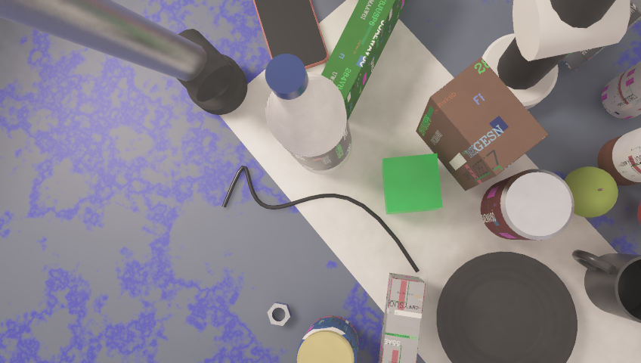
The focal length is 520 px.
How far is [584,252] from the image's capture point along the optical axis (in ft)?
1.889

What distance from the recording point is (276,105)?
45.6 centimetres

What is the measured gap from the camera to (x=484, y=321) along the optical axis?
2.071 feet

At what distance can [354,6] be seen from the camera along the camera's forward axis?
694 millimetres

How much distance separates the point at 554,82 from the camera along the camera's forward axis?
626mm

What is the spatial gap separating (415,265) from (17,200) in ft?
1.774

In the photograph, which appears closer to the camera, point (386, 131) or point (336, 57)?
point (336, 57)

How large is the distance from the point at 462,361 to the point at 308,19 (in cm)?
47.0

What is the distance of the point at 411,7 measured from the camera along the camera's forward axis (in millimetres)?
686

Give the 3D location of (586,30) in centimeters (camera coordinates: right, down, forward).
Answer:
(23.0, -13.0, 45.1)

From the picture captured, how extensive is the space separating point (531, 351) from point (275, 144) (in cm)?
40.4

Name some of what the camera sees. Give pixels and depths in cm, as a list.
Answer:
- box (478, 125): 49.5 cm
- can (527, 206): 53.8 cm
- bottle (307, 116): 44.4 cm

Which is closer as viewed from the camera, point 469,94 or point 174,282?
point 469,94

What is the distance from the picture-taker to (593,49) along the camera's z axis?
0.588m

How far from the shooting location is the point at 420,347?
63.9cm

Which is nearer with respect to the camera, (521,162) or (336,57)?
(336,57)

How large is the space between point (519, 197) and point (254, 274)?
0.334 m

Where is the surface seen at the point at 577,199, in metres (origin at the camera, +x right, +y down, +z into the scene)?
(0.294, 0.020, 0.595)
